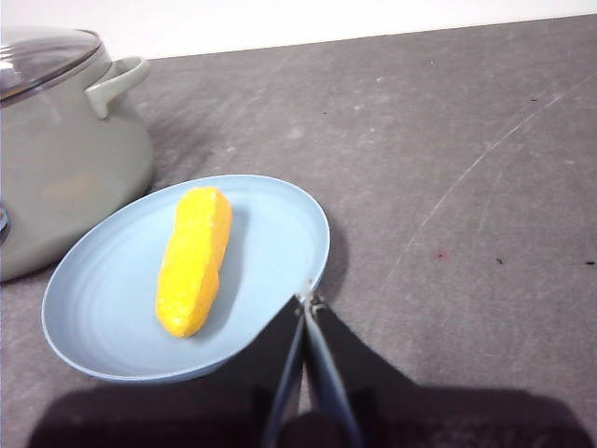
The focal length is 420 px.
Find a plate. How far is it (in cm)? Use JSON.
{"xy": [103, 327], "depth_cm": 28.2}
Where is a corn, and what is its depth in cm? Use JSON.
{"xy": [193, 256], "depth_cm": 27.6}
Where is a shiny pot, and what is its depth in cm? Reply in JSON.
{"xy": [77, 154], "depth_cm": 31.9}
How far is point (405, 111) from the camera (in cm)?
47.2
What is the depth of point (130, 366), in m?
0.253
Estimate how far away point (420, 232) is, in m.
0.313
